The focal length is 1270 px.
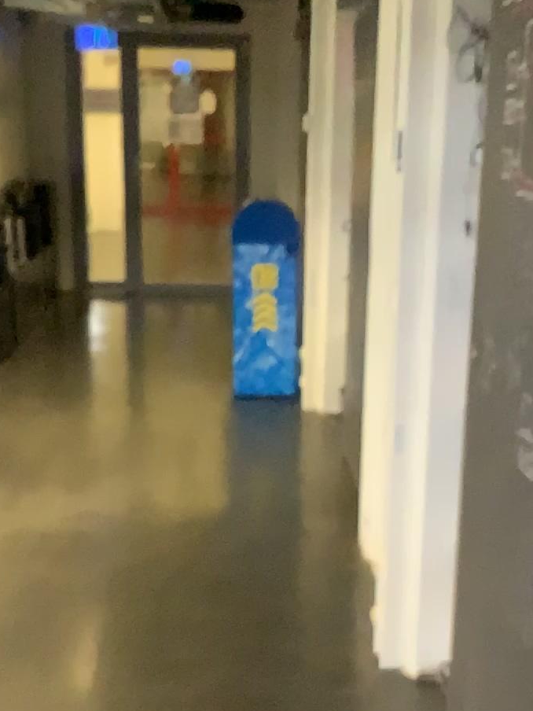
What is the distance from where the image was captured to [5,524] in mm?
4691

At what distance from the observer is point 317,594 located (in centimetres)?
420

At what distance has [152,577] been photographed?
4.28m

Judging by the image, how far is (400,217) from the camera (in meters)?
3.41

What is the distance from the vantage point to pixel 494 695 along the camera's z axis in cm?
256

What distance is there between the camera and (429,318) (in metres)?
3.28

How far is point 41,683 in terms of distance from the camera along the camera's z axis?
11.5ft
